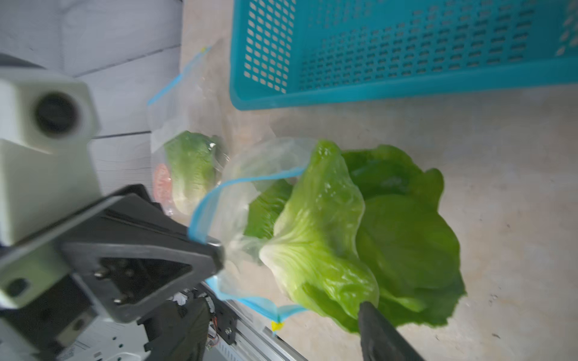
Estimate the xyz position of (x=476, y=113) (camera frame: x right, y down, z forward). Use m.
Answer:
(0.195, -0.074, 0.205)

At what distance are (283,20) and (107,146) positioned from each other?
516mm

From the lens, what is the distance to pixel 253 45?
0.285 m

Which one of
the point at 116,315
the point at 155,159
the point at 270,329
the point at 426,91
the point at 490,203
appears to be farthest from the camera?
the point at 155,159

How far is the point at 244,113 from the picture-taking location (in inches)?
16.40

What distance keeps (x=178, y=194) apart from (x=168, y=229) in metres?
0.361

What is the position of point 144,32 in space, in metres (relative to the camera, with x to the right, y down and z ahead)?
(-0.356, -0.375, 0.509)

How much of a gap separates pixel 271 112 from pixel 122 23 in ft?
1.445

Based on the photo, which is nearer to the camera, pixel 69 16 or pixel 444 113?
pixel 444 113

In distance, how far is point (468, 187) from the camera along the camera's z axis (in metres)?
0.212

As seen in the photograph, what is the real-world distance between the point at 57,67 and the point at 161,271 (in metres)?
0.573

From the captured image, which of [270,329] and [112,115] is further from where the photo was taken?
[112,115]

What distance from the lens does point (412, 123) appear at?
0.787 ft

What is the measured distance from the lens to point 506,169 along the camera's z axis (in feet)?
0.638

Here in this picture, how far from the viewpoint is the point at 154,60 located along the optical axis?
21.21 inches

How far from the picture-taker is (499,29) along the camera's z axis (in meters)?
0.194

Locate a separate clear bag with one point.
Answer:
[188,168]

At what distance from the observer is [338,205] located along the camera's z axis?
112mm
